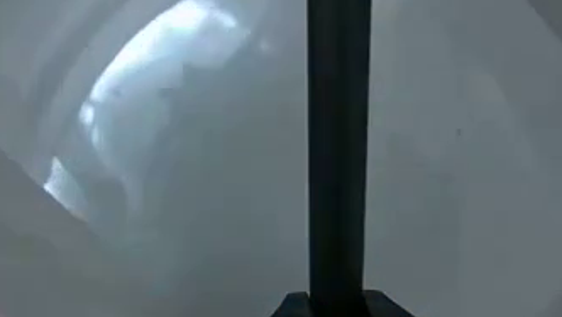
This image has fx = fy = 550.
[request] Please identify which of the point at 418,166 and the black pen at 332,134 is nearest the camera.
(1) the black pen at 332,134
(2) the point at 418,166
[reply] 1
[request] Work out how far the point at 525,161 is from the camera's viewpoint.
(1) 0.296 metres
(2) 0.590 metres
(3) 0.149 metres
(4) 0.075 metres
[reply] 3
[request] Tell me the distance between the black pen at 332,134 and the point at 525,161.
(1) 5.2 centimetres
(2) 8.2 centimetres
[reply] 2
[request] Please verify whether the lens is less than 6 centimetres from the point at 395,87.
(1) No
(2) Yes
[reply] 1
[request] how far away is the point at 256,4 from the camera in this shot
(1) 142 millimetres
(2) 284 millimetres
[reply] 1
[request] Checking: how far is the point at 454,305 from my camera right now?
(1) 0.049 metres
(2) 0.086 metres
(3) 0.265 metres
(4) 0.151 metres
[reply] 4
